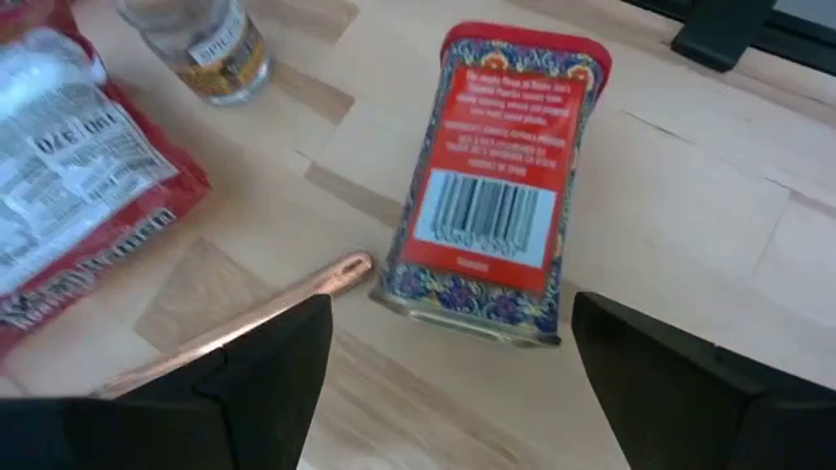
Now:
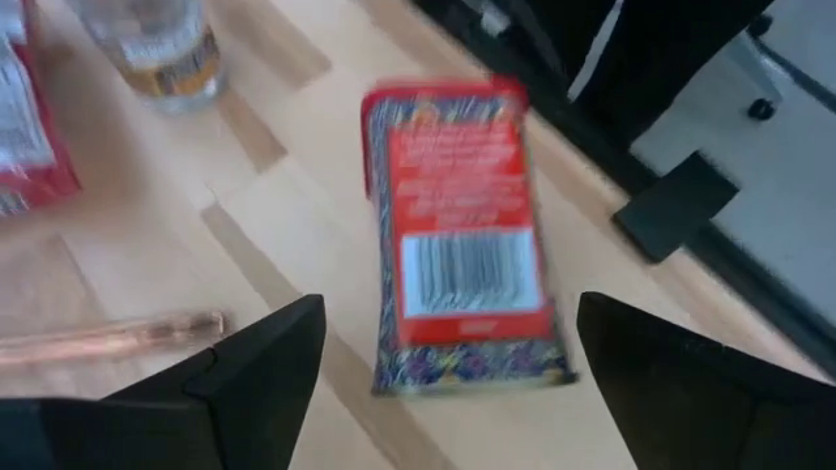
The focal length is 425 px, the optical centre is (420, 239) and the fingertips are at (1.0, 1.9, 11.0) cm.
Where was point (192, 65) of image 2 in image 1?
[246, 50]
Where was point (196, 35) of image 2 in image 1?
[242, 22]
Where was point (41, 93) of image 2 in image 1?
[142, 120]
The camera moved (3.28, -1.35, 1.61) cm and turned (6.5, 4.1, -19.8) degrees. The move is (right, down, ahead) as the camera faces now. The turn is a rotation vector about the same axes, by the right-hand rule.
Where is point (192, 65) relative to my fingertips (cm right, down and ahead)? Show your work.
Match in image 1: (246, 50)
Lens distortion: small
Corrected for the turn = (246, 50) rotated by (-6.5, -4.1, 19.8) degrees = (285, 50)
Disparity in x = 285 − 192 = 93 px
Pixels from centre = 285 − 420 = -135 px
Depth = (focal length × move right − pixels from centre × move ahead) / disparity = (425 × 3.28 − (-135) × 1.61) / 93 = (1394 − (-217.35)) / 93 = 1611.35 / 93 = 17.3 cm
Right of the camera = (x − centre x) × depth / focal length = (192 − 420) × 17.3 / 425 = -9.3 cm
Down from the camera = (y − centre y) × depth / focal length = (65 − 239) × 17.3 / 425 = -7.1 cm
From the fingertips = (right, down, depth) − fingertips = (-9.3, -7.1, 17.3) − (1.0, 1.9, 11.0) = (-10.3, -9.0, 6.3) cm
Between the fingers? no
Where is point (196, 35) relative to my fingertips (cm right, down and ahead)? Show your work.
Match in image 1: (242, 22)
Lens distortion: small
Corrected for the turn = (242, 22) rotated by (-6.5, -4.1, 19.8) degrees = (292, 24)
Disparity in x = 292 − 196 = 96 px
Pixels from centre = 292 − 420 = -128 px
Depth = (focal length × move right − pixels from centre × move ahead) / disparity = (425 × 3.28 − (-128) × 1.61) / 96 = (1394 − (-206.08)) / 96 = 1600.08 / 96 = 16.7 cm
Right of the camera = (x − centre x) × depth / focal length = (196 − 420) × 16.7 / 425 = -8.8 cm
Down from the camera = (y − centre y) × depth / focal length = (35 − 239) × 16.7 / 425 = -8.0 cm
From the fingertips = (right, down, depth) − fingertips = (-8.8, -8.0, 16.7) − (1.0, 1.9, 11.0) = (-9.8, -9.9, 5.7) cm
Between the fingers? no
